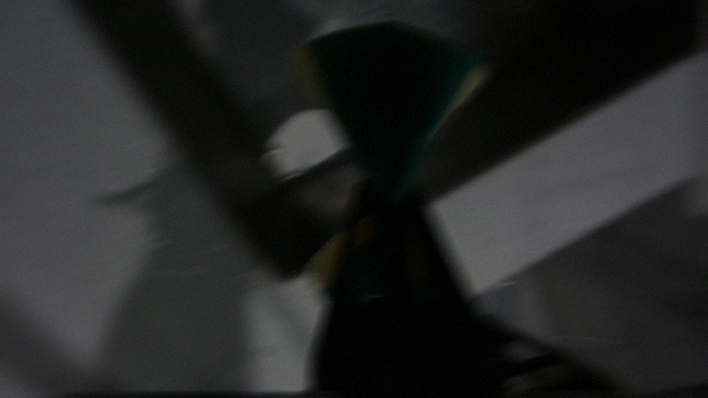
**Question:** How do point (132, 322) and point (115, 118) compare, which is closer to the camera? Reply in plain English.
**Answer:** Looks like point (115, 118).

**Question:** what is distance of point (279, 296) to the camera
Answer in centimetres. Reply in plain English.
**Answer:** It's roughly 27.7 centimetres from the lens.

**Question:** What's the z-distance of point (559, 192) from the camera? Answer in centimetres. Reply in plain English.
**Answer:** 29.5 centimetres, roughly.

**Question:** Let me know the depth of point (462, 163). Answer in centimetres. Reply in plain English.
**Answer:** The depth is 30.4 centimetres.

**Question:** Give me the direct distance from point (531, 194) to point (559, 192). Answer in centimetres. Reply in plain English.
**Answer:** 2.6 centimetres

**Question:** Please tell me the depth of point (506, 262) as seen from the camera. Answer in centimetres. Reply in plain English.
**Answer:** Looks like 30.4 centimetres.

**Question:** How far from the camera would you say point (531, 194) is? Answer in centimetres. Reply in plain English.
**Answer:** 29.0 centimetres or so.

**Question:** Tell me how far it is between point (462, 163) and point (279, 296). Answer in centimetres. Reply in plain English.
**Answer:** 18.4 centimetres or so.

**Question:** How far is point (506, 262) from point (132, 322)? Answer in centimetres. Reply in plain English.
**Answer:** Best guess: 29.8 centimetres.

